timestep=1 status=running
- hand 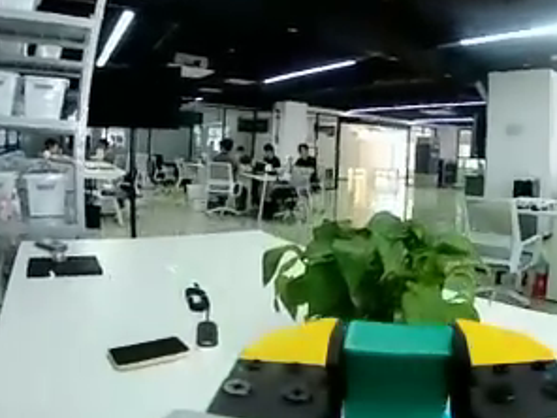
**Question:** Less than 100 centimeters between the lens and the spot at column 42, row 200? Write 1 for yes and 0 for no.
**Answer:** 0

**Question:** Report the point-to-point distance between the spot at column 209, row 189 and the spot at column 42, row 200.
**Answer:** Roughly 435 centimeters

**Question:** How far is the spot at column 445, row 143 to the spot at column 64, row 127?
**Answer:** Roughly 451 centimeters

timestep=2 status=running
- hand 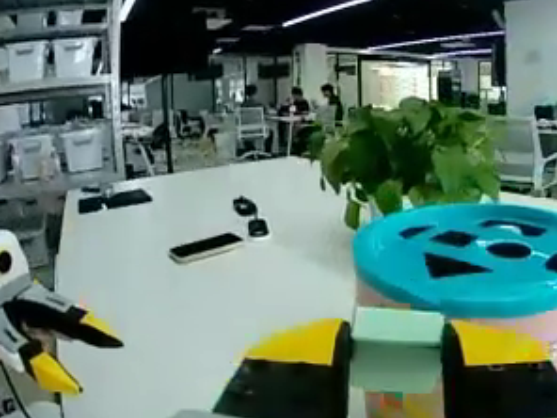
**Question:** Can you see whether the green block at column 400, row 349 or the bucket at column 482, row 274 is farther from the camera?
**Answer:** The bucket

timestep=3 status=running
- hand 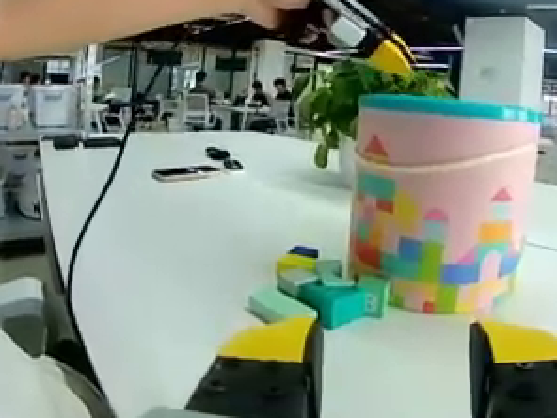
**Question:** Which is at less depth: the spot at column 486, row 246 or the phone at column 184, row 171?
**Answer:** The spot at column 486, row 246

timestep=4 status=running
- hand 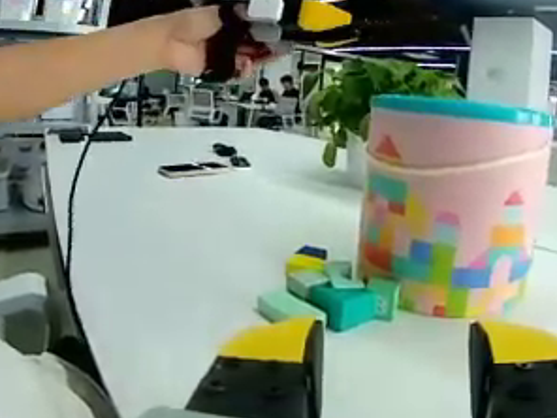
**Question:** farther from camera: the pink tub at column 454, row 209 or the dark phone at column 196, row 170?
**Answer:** The dark phone

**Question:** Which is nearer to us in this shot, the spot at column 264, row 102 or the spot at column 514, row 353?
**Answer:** The spot at column 514, row 353

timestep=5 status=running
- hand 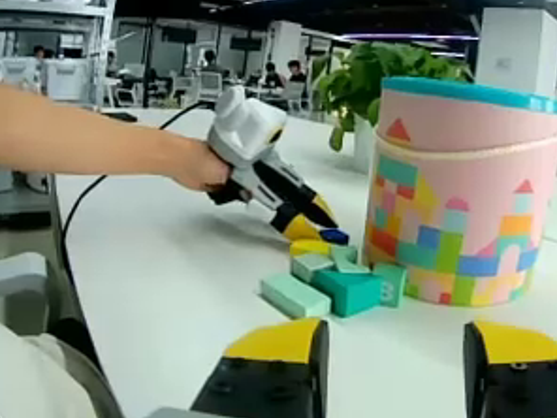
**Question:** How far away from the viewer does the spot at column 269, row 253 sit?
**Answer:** Roughly 44 centimeters

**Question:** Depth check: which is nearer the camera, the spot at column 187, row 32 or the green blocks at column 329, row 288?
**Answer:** The green blocks at column 329, row 288

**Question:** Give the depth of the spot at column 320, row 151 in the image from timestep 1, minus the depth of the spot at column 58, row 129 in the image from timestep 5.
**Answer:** 515 centimeters

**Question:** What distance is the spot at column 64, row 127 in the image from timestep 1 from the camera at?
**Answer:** Roughly 189 centimeters

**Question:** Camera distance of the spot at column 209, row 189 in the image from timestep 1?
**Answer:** Roughly 640 centimeters

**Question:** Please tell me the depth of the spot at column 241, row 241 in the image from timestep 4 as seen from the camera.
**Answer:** Roughly 53 centimeters

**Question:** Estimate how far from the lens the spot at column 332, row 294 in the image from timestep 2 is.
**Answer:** Roughly 64 centimeters

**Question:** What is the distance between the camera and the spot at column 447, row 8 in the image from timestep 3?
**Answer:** Roughly 455 centimeters

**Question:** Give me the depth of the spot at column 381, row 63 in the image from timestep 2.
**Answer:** Roughly 539 centimeters

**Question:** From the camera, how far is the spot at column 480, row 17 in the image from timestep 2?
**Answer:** Roughly 474 centimeters

